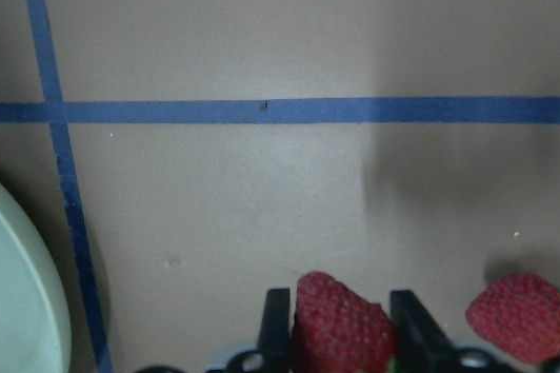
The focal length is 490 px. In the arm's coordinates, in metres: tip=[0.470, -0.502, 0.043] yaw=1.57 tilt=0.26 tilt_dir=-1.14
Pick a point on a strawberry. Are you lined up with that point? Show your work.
Strawberry: pixel (522, 314)
Going straight down, the gripper lands at: (361, 258)
Gap right in the image ≈ 0.058 m
Gap up in the image ≈ -0.004 m
Image right, in the arm's axes = (cos(yaw), sin(yaw)) = (cos(1.57), sin(1.57)) = (0.001, 1.000)
Image up, in the arm's axes = (-sin(yaw), cos(yaw)) = (-1.000, 0.001)
Move = gap right × image right + gap up × image up = 0.058 × (0.001, 1.000) + (-0.004) × (-1.000, 0.001) = (0.004, 0.058) m
Goal = tip + move = (0.470, -0.502) + (0.004, 0.058) = (0.474, -0.444) m
Length of the move = √(0.004² + 0.058²) = 0.058 m
Lined up (within 0.02 m)? 0.058 ≥ 0.02, so no
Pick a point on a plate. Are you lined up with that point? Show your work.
Plate: pixel (17, 307)
Going straight down, the gripper lands at: (361, 258)
Gap right in the image ≈ -0.176 m
Gap up in the image ≈ -0.041 m
Image right, in the arm's axes = (cos(yaw), sin(yaw)) = (cos(1.57), sin(1.57)) = (0.001, 1.000)
Image up, in the arm's axes = (-sin(yaw), cos(yaw)) = (-1.000, 0.001)
Move = gap right × image right + gap up × image up = -0.176 × (0.001, 1.000) + (-0.041) × (-1.000, 0.001) = (0.041, -0.176) m
Goal = tip + move = (0.470, -0.502) + (0.041, -0.176) = (0.511, -0.678) m
Length of the move = √(0.041² + (-0.176)²) = 0.181 m
Lined up (within 0.02 m)? 0.181 ≥ 0.02, so no
